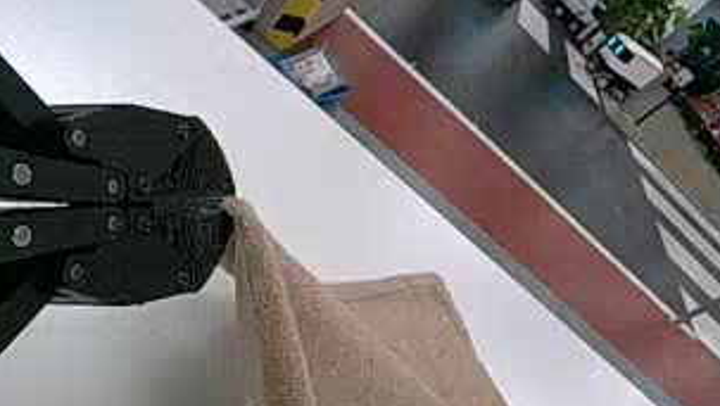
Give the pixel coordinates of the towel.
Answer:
[379,385]

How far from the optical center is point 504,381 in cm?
42.3

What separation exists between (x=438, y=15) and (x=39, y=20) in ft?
13.411

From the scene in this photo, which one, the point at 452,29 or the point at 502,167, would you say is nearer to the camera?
the point at 502,167

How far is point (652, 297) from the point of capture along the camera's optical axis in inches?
127.67

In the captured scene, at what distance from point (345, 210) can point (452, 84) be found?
10.050 ft

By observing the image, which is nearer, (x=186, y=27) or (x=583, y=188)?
(x=186, y=27)

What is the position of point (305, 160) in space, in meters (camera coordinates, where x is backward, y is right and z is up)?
(-0.438, -0.045, 0.036)

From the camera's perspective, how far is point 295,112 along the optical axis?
0.468m

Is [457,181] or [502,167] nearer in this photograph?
[457,181]

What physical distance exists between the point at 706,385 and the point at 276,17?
124.06 inches

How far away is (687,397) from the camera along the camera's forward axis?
263.6 centimetres

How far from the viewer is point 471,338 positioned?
408 mm

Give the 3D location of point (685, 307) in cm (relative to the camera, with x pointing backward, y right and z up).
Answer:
(-352.1, 236.9, -76.2)

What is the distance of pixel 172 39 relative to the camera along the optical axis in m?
0.427

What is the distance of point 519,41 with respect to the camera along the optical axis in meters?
5.547

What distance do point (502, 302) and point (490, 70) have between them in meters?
3.925

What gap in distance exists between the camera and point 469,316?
17.47 inches
